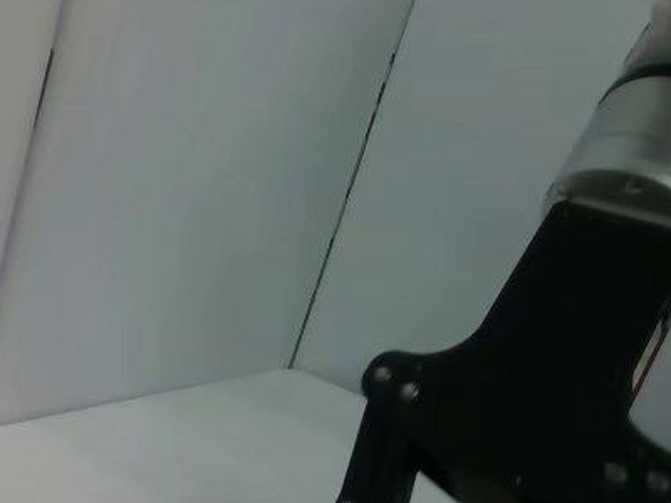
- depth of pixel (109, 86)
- Roughly 57.0cm
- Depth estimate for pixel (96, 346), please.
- Roughly 63.8cm
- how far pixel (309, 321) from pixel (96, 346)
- Roughly 30.1cm
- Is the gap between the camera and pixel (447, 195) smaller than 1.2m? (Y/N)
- Y
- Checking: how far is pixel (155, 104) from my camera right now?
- Roughly 61.2cm
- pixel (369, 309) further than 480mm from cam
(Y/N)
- Y
